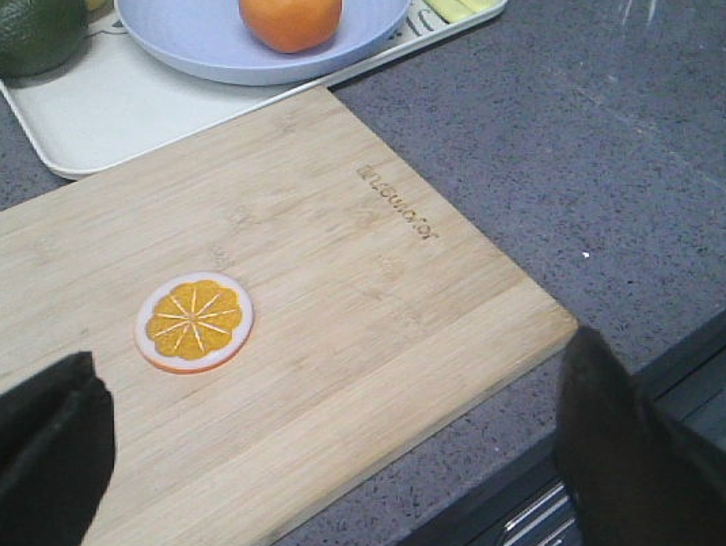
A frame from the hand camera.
- Say how far the surface at (143, 71) is from the surface at (471, 16). (in m) Format: JSON
- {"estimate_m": 0.250}
- what depth is the surface at (297, 406) at
(in m) Format: JSON
- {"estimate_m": 0.303}
- Which is nearer to us in this shot, the surface at (140, 543) or the surface at (654, 495)? Format: JSON
- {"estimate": "surface at (654, 495)"}
- does the surface at (243, 198) exceed 0.7 m in distance from the camera
Format: JSON
- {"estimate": false}
